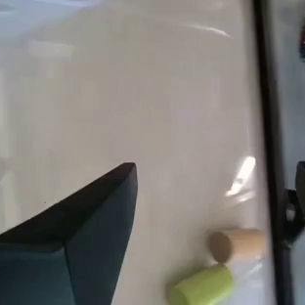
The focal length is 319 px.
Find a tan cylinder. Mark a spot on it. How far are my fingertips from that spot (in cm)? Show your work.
Where the fingertips would meet: at (215, 182), depth ~ 10.9 cm
Tan cylinder: at (234, 244), depth ~ 30.7 cm
Forward = object depth - fingertip depth = 30.7 - 10.9 = 19.8 cm
Right of the fingertips ~ 3.8 cm
Down from the fingertips ~ 9.4 cm
Total distance = sqrt(forward**2 + right**2 + down**2) = sqrt(19.8**2 + 3.8**2 + 9.4**2) = 22.2 cm
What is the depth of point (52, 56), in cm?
22.1
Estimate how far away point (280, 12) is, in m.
2.229
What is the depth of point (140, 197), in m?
0.266
